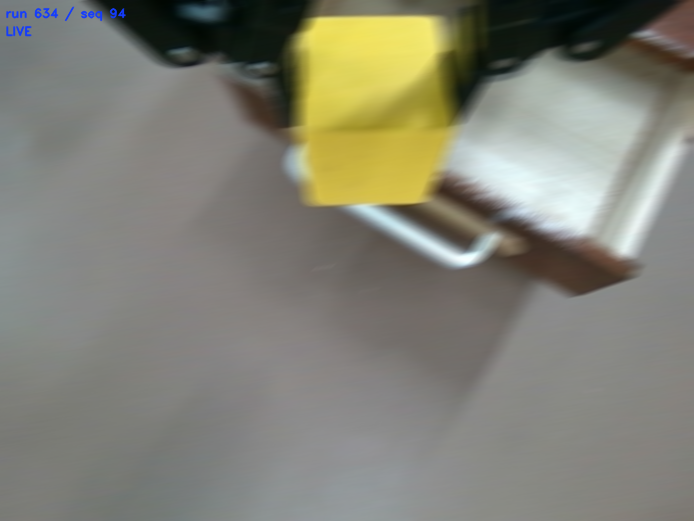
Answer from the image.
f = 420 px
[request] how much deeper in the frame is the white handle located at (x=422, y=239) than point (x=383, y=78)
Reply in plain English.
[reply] Depth-wise, the white handle located at (x=422, y=239) exceeds point (x=383, y=78) by 17.3 cm.
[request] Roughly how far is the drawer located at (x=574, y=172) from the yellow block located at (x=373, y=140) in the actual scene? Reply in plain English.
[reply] The drawer located at (x=574, y=172) and the yellow block located at (x=373, y=140) are 26.7 cm apart.
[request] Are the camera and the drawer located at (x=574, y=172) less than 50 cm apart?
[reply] Yes.
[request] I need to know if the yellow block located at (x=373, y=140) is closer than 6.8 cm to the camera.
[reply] No.
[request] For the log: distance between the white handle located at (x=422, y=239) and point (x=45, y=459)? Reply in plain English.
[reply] Measured point to point, the white handle located at (x=422, y=239) and point (x=45, y=459) are 41.8 cm apart.
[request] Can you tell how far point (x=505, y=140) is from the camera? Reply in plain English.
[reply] The distance from the camera to point (x=505, y=140) is 34.4 cm.
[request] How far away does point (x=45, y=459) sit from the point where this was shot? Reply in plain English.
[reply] The distance between the camera and point (x=45, y=459) comes out to 40.4 cm.
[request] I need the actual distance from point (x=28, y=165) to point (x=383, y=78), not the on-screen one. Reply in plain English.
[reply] The actual distance between point (x=28, y=165) and point (x=383, y=78) is close to 55.5 cm.
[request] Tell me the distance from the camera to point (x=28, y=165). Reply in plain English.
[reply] Point (x=28, y=165) has a depth from the camera of 51.2 cm.
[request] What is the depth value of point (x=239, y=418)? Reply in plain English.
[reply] Along the camera's viewing axis, point (x=239, y=418) is 40.6 cm out.
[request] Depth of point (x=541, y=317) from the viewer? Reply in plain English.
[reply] The depth at point (x=541, y=317) is 42.0 cm.
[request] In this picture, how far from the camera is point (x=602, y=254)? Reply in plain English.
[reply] Point (x=602, y=254) has a depth from the camera of 24.4 cm.
